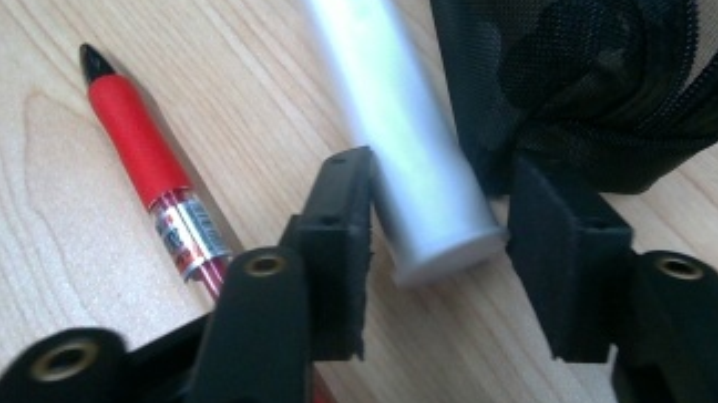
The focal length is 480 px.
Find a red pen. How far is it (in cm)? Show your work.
Location: (200, 253)
Edges: (132, 181), (174, 157)
Apparent size = √((174 − 132)² + (181 − 157)²) = 48 px
Real size ≈ 1.1 cm
Depth = focal length × real size / apparent size = 480 × 1.1 / 48 = 11.0 cm
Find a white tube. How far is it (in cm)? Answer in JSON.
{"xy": [444, 233], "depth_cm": 9.1}
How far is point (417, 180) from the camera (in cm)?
9.5
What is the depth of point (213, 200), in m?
0.120
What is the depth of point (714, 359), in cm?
5.2
